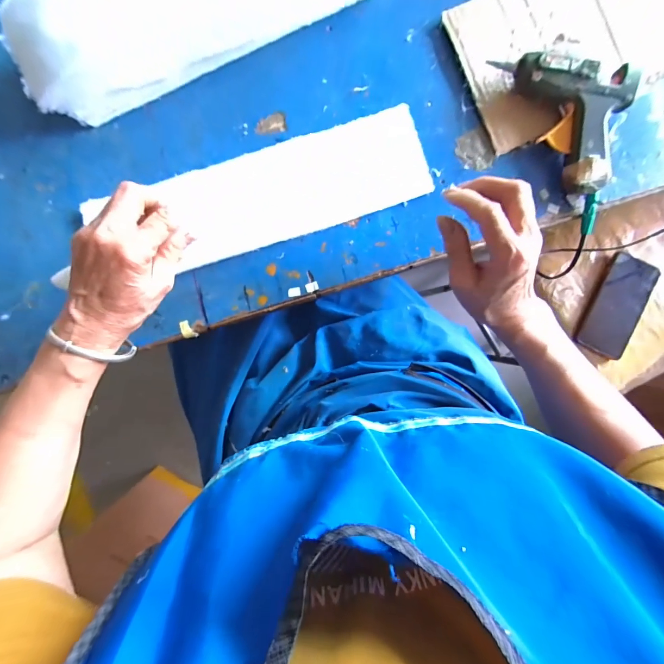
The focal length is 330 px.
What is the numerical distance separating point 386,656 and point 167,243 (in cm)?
28.6

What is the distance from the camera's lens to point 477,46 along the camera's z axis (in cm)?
32.1

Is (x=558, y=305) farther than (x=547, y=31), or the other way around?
(x=558, y=305)

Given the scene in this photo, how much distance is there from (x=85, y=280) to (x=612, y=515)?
34.5 cm

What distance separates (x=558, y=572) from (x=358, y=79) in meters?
0.405

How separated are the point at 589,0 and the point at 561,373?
36.5 cm

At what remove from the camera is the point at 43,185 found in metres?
0.323

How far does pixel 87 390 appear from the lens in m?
0.258

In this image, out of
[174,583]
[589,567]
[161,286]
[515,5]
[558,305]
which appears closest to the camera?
[589,567]

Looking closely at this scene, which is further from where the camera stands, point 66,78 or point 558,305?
point 558,305

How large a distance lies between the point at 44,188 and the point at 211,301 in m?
0.197

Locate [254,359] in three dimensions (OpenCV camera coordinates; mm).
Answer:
(-95, 33, 399)

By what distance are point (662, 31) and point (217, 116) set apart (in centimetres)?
44.7

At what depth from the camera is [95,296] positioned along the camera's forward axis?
0.786ft

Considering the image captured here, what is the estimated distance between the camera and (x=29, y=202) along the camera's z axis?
322mm

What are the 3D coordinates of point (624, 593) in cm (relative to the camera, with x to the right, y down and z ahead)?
(11.4, 10.2, 12.7)

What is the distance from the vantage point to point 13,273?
32.8 cm

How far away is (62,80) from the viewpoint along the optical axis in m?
0.285

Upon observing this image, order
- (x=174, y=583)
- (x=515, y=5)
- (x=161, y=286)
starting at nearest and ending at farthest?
(x=174, y=583) → (x=161, y=286) → (x=515, y=5)

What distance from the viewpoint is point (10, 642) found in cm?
18.6

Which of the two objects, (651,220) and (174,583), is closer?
(174,583)

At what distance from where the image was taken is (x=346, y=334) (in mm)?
394

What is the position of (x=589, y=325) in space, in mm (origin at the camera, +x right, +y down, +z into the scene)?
(440, -12, 559)
